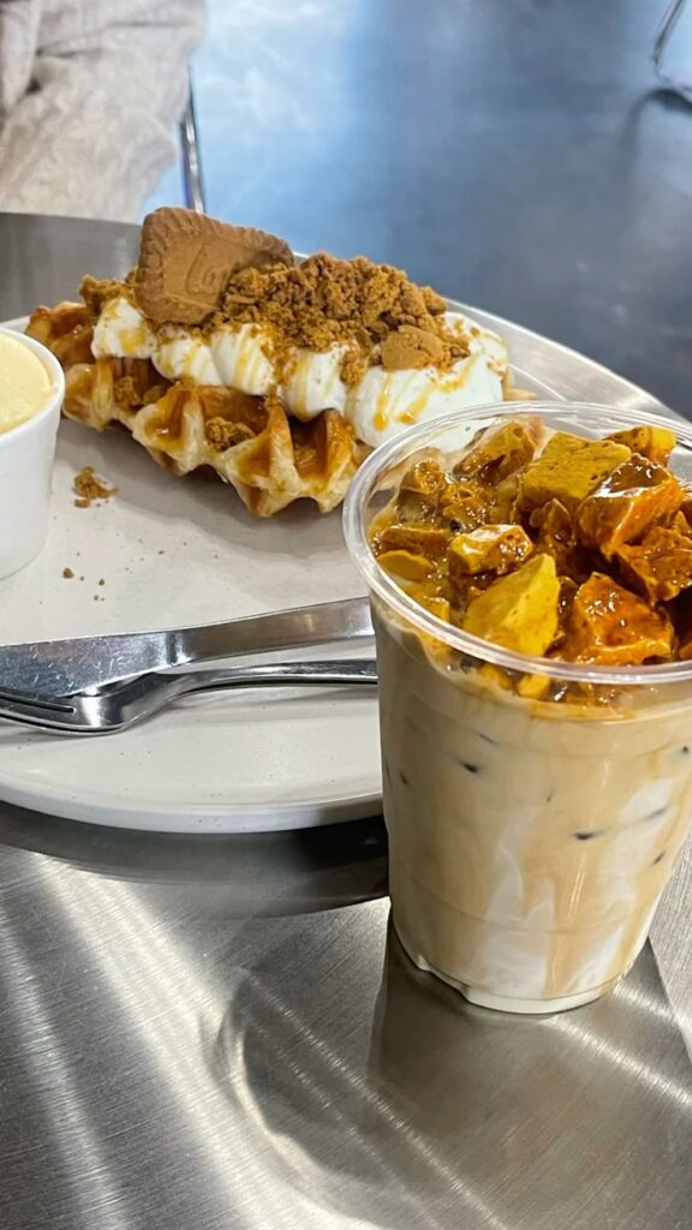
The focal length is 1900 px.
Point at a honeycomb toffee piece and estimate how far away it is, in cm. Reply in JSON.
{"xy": [628, 505], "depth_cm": 44.2}
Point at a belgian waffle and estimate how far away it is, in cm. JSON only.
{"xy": [202, 423], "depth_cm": 68.9}
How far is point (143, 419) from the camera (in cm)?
69.7
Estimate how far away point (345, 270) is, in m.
0.69
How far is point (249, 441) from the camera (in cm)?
68.1
